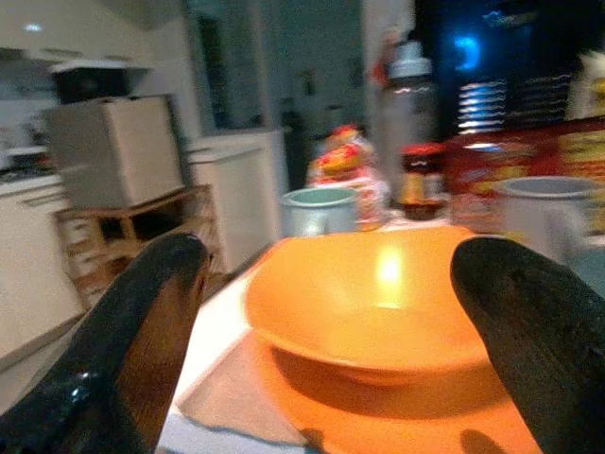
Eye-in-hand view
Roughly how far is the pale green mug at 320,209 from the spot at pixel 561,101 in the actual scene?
439 mm
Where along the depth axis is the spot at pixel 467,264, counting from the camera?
94 mm
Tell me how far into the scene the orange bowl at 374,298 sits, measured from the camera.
303 mm
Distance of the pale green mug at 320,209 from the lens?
393 mm
